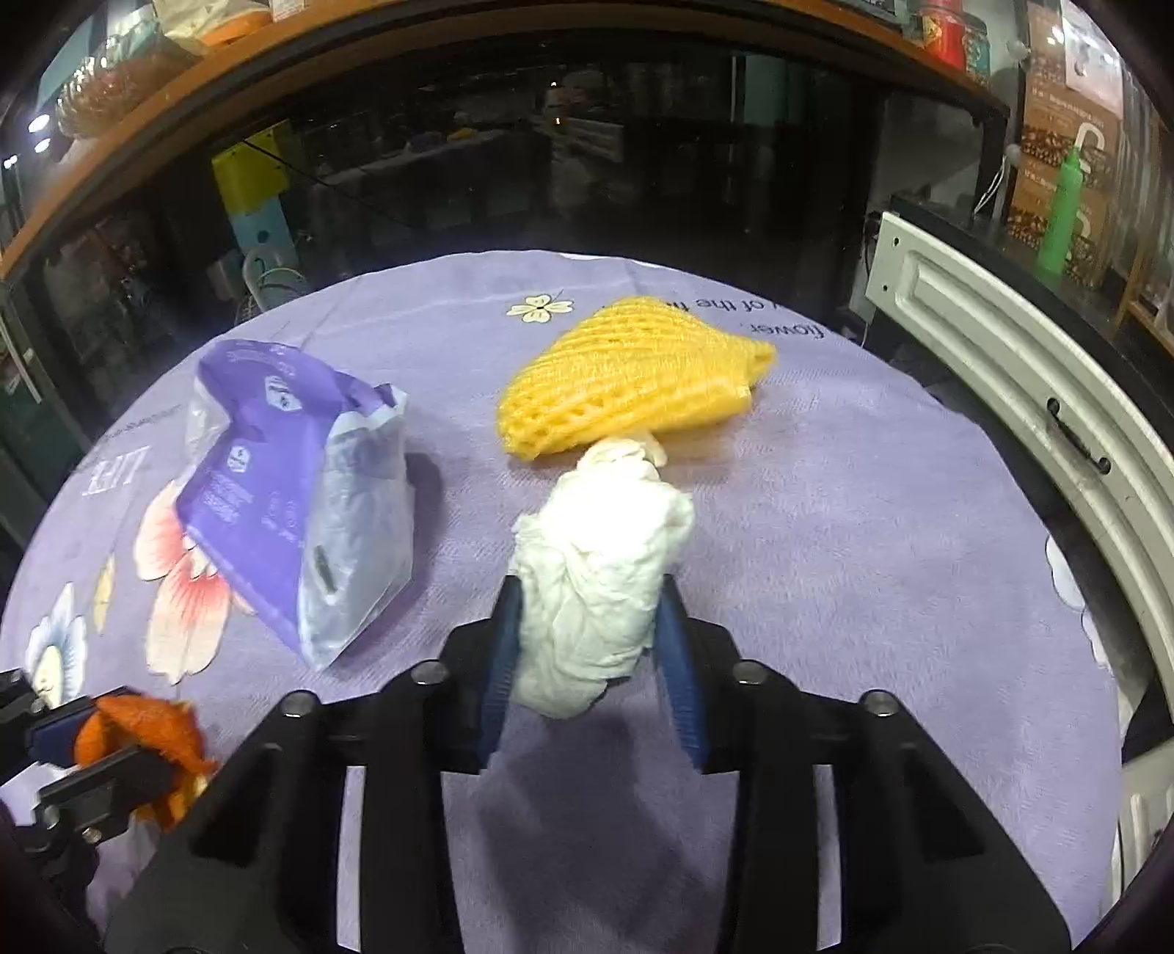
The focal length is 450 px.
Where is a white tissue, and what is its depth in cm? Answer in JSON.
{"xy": [593, 555], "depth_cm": 11.3}
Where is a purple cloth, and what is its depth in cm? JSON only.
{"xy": [866, 544], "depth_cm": 13.4}
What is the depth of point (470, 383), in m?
0.209
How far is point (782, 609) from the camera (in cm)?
12.4
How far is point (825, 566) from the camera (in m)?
0.131
